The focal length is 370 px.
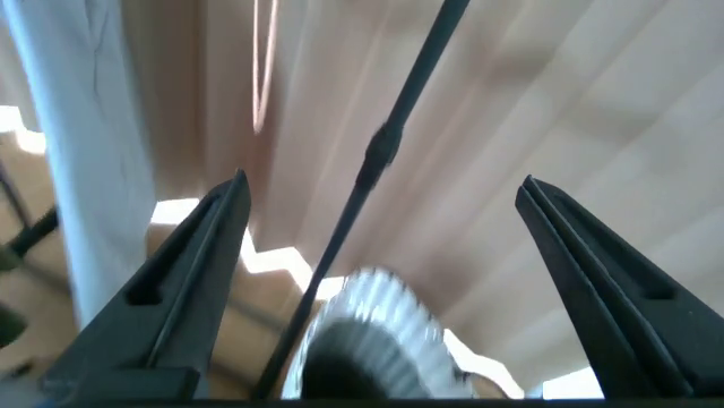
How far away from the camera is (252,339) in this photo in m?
1.003

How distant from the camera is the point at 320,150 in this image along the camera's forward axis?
826 millimetres

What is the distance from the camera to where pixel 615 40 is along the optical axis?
51.9 cm

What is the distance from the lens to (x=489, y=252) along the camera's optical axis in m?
0.889

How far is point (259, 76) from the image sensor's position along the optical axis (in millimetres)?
729

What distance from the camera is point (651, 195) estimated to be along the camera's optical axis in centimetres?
66.6

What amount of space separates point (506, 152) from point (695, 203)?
34.2cm

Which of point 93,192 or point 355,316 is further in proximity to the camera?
point 355,316

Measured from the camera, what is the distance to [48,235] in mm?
990

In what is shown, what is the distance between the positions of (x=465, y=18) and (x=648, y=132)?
349 mm

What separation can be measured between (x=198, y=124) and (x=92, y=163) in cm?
52.7

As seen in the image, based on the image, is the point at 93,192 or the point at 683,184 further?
the point at 683,184

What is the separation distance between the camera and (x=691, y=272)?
0.707m

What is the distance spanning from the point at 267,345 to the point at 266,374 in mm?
75

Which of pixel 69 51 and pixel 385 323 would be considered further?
pixel 385 323

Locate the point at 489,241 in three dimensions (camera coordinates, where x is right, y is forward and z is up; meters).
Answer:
(0.303, 0.867, -0.085)

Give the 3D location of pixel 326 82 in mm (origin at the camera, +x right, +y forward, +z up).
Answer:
(-65, 706, 236)

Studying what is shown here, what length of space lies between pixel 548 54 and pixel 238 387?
38.82 inches

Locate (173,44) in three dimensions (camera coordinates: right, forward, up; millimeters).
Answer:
(-374, 732, 322)

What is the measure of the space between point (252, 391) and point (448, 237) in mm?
630

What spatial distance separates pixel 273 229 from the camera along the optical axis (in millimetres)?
1096

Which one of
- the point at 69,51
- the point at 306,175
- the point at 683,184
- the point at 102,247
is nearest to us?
the point at 69,51

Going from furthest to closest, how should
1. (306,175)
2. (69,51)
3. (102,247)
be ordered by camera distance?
(306,175) > (102,247) > (69,51)
